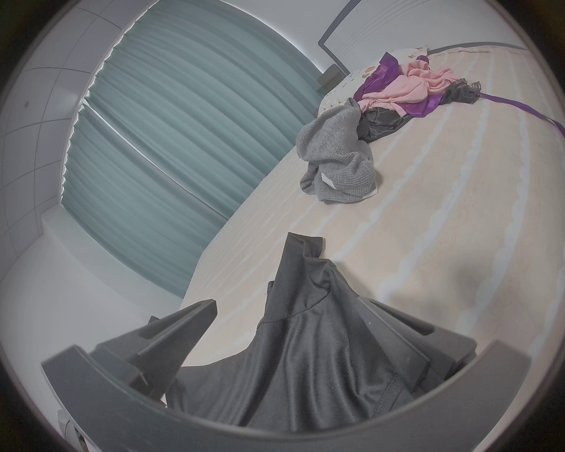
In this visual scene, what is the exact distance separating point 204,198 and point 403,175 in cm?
158.6

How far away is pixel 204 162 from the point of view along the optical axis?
1.264m

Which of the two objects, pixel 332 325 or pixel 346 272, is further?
pixel 346 272

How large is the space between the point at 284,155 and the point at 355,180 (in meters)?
1.312

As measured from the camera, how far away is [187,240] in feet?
5.287

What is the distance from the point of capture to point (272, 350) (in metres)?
0.157

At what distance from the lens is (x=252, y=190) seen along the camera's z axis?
57.89 inches

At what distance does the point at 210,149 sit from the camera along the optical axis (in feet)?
4.001

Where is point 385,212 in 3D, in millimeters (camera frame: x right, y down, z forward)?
(133, -19, 174)

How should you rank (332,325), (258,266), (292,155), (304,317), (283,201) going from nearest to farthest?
1. (332,325)
2. (304,317)
3. (258,266)
4. (283,201)
5. (292,155)

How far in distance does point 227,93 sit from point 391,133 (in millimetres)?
1408

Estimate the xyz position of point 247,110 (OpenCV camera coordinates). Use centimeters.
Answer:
(-30.1, -101.0, 111.7)

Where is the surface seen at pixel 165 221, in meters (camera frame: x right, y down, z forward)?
(-1.303, -0.058, 1.454)

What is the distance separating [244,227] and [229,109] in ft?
3.770

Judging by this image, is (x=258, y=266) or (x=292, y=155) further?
(x=292, y=155)

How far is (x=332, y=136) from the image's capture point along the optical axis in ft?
0.756

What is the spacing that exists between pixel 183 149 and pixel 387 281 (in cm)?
164.3

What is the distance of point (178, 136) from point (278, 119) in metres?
0.935

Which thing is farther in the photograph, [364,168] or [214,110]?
[214,110]

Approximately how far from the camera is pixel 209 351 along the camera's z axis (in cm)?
26.8

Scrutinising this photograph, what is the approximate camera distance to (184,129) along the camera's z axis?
1087 millimetres

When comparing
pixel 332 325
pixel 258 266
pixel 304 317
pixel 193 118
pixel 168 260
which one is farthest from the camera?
pixel 168 260

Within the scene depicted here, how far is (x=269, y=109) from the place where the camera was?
3.746ft
